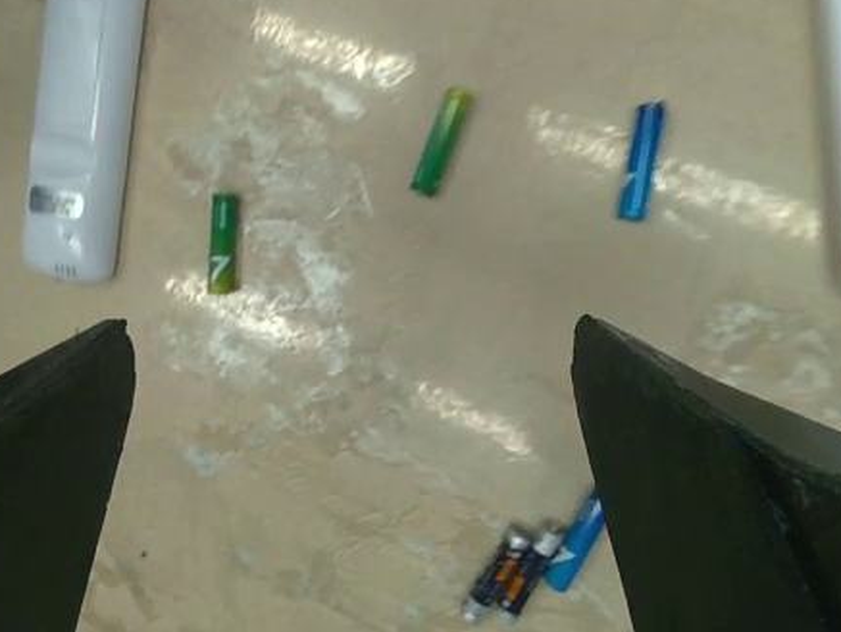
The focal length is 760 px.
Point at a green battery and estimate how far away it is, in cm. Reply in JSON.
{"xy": [455, 106], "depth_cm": 29.2}
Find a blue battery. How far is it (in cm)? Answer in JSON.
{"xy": [653, 116], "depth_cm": 27.3}
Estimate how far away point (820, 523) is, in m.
0.069
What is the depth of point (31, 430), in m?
0.103
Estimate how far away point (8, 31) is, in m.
0.356
